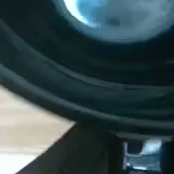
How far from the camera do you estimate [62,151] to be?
0.229 feet

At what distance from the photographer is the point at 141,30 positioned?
14.6cm

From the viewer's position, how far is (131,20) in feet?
0.48

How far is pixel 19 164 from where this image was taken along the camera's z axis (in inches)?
5.82

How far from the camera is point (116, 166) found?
0.09m

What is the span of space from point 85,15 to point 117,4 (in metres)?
0.02

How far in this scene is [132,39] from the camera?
5.72 inches

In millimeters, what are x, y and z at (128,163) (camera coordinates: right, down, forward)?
(12, 21, 89)

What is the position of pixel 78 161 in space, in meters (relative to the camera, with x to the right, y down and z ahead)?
(-0.002, 0.015, 0.065)

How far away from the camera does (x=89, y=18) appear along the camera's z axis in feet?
0.47

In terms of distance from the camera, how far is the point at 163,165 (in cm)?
9.1

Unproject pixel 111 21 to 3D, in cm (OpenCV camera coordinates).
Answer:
(1.1, -3.0, 14.5)

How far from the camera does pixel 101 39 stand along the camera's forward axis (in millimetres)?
144
